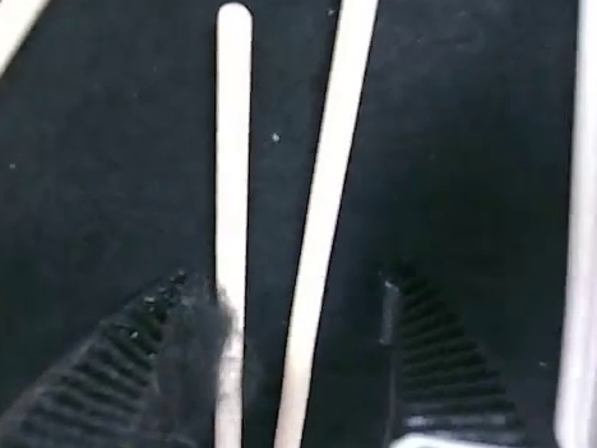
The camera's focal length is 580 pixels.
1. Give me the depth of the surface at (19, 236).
It's 4.3 in away.
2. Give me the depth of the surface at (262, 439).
It's 5.2 in away.
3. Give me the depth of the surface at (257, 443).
It's 5.2 in away.
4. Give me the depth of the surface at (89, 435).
It's 3.3 in away.
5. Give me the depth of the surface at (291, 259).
It's 4.6 in away.
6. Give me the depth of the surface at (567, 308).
It's 5.0 in away.
